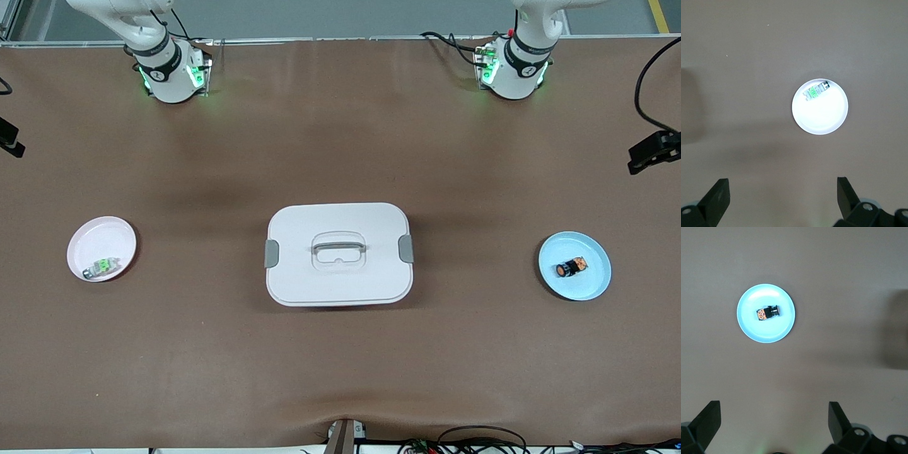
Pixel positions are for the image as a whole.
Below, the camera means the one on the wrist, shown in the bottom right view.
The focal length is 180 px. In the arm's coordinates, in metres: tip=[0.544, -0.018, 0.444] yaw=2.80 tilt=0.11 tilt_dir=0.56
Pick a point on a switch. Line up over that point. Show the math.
Switch: pixel (768, 312)
Spot straight below the gripper: (792, 337)
Error right in the image: about -0.072 m
Error up in the image: about 0.084 m
Image right, in the arm's axes = (cos(yaw), sin(yaw)) = (cos(2.80), sin(2.80)) = (-0.942, 0.335)
Image up, in the arm's axes = (-sin(yaw), cos(yaw)) = (-0.335, -0.942)
Move = error right * image right + error up * image up = -0.072 * (-0.942, 0.335) + 0.084 * (-0.335, -0.942) = (0.040, -0.103) m
Goal = tip + move = (0.544, -0.018) + (0.040, -0.103) = (0.584, -0.121) m
Length of the move = sqrt(0.040^2 + (-0.103)^2) = 0.110 m
Lined up before moving (within 0.02 m)? 0.110 >= 0.02, so no
